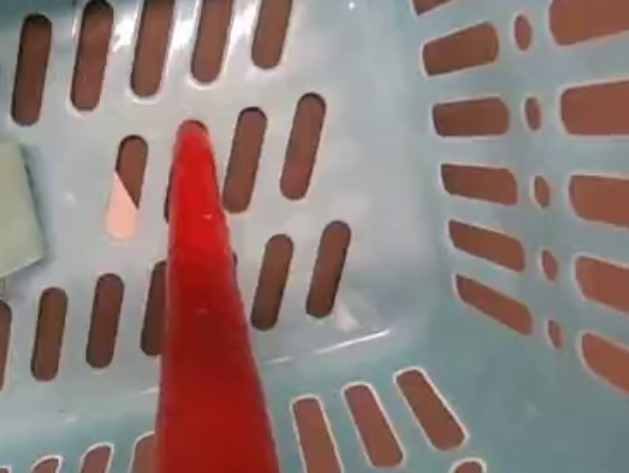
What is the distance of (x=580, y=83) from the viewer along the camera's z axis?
0.152 meters

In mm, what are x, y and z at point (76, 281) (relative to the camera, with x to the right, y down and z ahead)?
(-90, 17, 244)

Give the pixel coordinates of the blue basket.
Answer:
(597,219)

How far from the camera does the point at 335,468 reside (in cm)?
19.7

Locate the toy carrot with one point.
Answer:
[205, 425]

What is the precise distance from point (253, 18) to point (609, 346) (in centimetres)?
15.9

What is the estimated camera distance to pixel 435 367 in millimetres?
241

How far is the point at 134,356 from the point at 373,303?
95 mm

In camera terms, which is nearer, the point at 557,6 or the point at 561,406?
the point at 557,6

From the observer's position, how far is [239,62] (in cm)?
24.2

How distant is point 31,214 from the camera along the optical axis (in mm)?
225

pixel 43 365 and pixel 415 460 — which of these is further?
pixel 43 365

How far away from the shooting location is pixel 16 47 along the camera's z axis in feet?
0.757

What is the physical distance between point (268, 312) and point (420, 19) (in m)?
0.116

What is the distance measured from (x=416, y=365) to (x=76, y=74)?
0.530 ft

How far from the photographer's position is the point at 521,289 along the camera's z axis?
196 mm

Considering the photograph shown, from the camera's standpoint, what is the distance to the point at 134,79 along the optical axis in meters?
0.238

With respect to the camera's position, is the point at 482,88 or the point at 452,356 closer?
the point at 482,88

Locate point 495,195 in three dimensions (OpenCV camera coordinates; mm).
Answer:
(53, -12, 201)
